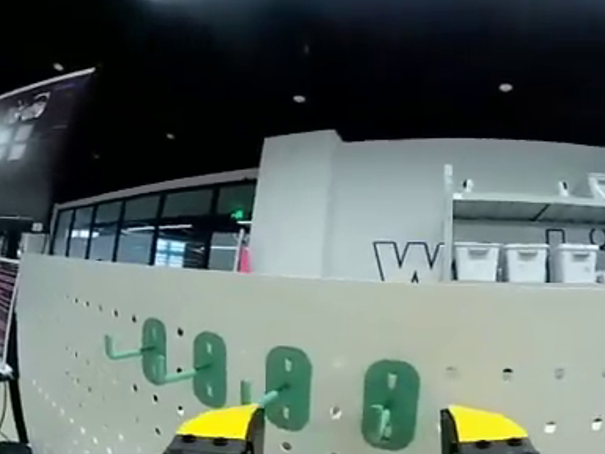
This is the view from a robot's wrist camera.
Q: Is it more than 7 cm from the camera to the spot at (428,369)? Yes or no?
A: Yes.
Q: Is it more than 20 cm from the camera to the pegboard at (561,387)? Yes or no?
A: No.
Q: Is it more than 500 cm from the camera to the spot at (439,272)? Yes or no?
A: No.
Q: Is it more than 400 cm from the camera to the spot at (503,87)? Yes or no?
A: No.
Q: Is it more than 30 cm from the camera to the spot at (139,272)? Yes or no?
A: No.
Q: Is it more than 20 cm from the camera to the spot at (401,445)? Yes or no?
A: No.
